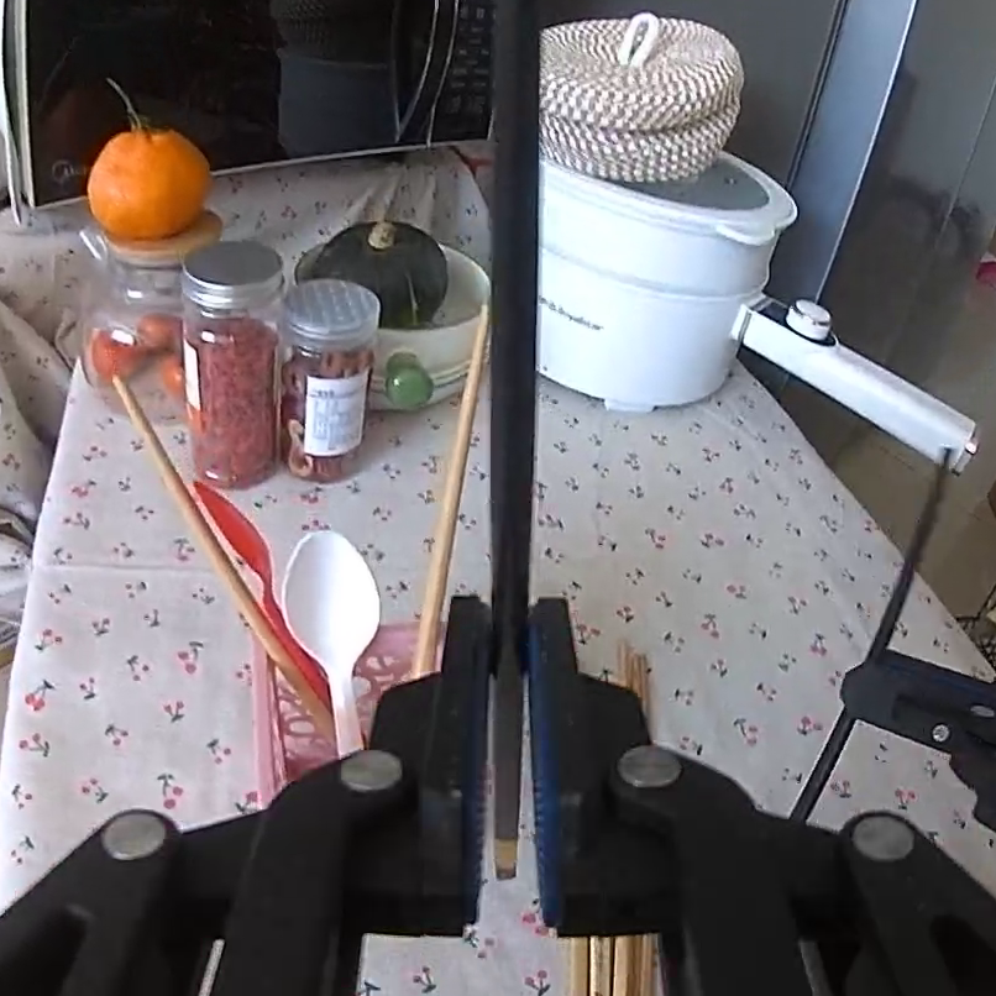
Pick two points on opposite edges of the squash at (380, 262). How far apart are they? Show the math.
Real span ~ 9.3 cm
Edge pixels: (338, 234), (441, 304)
Span in pixels = sqrt((441 - 338)**2 + (304 - 234)**2) = 125 px
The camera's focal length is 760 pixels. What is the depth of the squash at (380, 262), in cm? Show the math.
Depth = focal length * real span / span in pixels = 760 * 9.3 / 125 = 56.5 cm
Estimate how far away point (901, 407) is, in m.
0.51
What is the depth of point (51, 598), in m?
0.36
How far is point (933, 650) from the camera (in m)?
0.44
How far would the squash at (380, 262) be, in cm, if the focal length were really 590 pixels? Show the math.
Depth = focal length * real span / span in pixels = 590 * 9.3 / 125 = 43.9 cm
